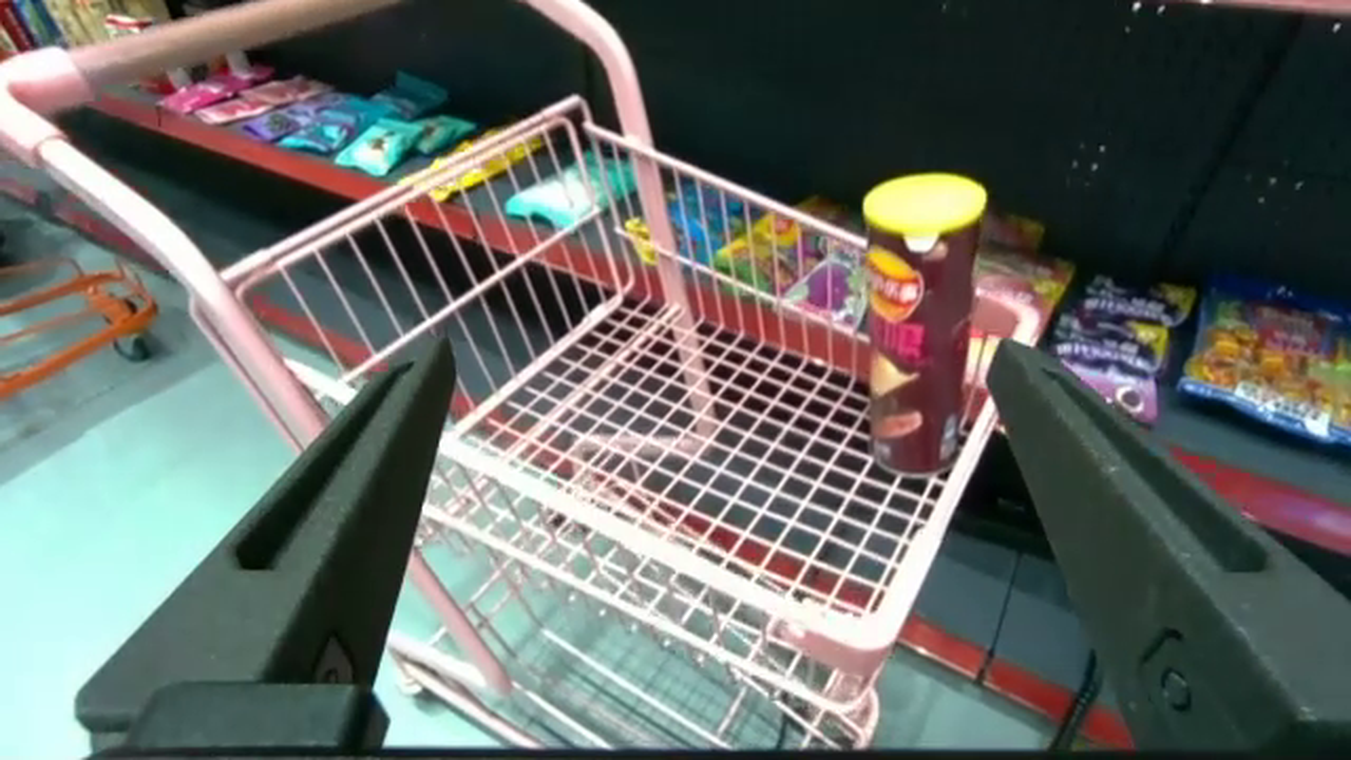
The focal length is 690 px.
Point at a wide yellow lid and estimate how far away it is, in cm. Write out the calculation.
Pixel: (921, 203)
Endpoints: (864, 203), (984, 203)
Span in the image = 984 − 864 = 120 px
Real span ≈ 6.9 cm
Depth = focal length × real span ÷ span in the image = 690 × 6.9 ÷ 120 = 39.7 cm
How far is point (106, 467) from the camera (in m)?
1.42
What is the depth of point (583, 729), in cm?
96.8
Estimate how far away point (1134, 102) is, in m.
0.76
